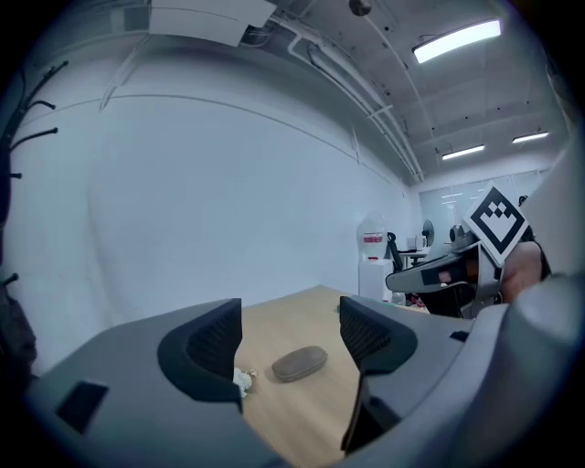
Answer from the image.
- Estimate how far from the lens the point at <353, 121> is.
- It's 75.6 inches away.
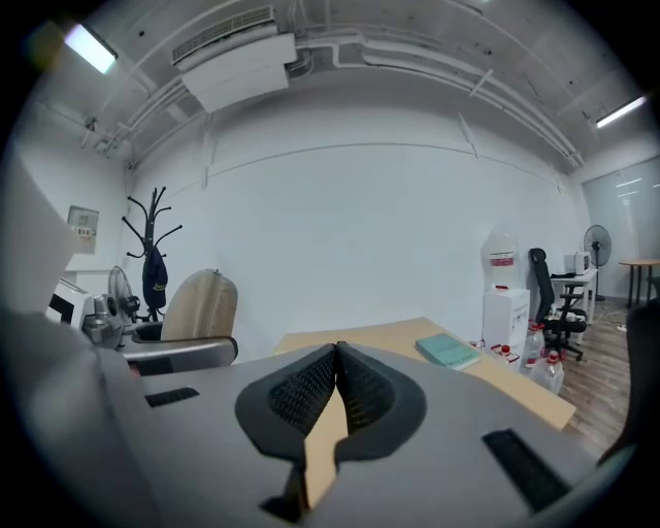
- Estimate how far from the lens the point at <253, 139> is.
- It's 46.2 inches away.
